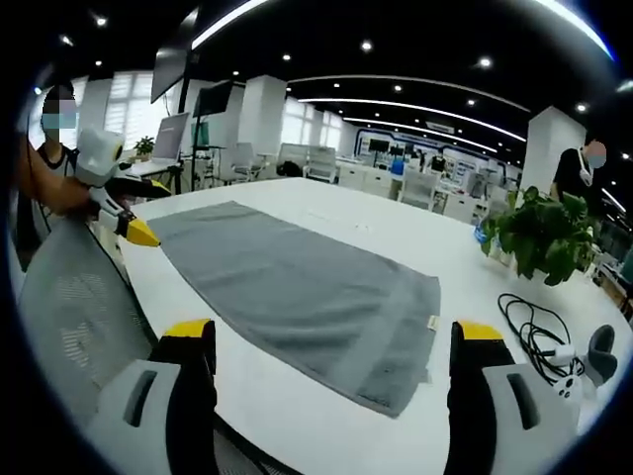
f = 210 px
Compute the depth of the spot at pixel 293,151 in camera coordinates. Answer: 315.5 centimetres.
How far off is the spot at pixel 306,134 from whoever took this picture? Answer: Its depth is about 604.1 centimetres.
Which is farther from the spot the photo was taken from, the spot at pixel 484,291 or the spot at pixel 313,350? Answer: The spot at pixel 484,291 is the more distant one.
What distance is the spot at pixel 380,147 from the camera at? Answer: It's 544.2 centimetres away.
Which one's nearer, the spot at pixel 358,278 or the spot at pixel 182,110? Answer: The spot at pixel 358,278 is closer.
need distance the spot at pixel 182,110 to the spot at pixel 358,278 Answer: Approximately 114.3 centimetres.
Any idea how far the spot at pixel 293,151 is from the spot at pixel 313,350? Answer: Just about 329.0 centimetres.
